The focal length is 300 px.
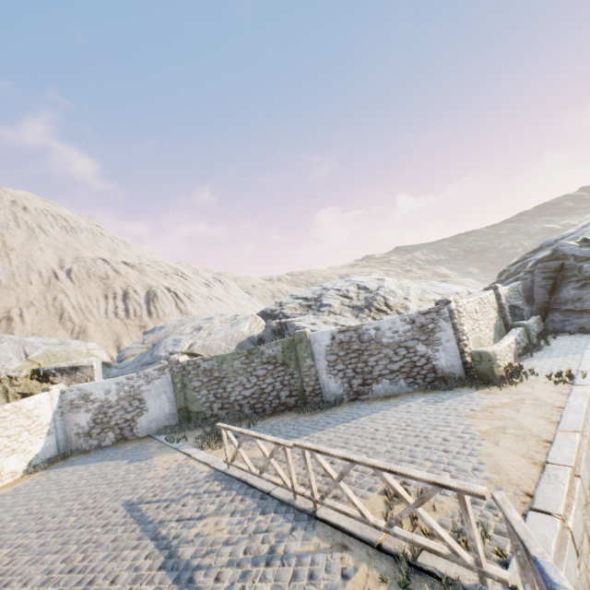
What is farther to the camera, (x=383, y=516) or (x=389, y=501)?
(x=389, y=501)

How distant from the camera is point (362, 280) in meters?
24.1

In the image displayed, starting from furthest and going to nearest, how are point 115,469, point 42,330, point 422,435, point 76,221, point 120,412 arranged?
point 76,221, point 42,330, point 120,412, point 115,469, point 422,435

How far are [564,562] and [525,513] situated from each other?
2.87 feet

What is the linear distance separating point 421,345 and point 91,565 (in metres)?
11.0

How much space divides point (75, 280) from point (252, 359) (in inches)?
1791

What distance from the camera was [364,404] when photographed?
1125 centimetres

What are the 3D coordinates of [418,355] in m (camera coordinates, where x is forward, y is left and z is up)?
(11.51, -4.84, -2.36)

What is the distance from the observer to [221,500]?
6805 millimetres

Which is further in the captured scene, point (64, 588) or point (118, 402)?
point (118, 402)

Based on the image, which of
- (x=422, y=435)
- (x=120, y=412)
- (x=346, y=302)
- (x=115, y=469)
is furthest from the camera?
(x=346, y=302)

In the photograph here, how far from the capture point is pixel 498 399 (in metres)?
8.89

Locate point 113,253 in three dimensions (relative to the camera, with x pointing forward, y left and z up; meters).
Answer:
(63.38, 38.92, 8.81)

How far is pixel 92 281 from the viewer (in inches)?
1818

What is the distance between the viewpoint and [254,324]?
1850 centimetres

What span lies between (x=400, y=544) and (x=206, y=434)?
328 inches

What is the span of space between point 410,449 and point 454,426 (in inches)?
62.7

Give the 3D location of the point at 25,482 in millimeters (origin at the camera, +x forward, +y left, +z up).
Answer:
(11102, 10148, -7060)

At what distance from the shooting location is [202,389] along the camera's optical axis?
13.6m

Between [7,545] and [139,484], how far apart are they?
2.81 metres

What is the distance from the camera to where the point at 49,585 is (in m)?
5.27

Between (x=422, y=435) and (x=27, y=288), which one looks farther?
(x=27, y=288)

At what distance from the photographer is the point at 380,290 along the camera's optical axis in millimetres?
20906
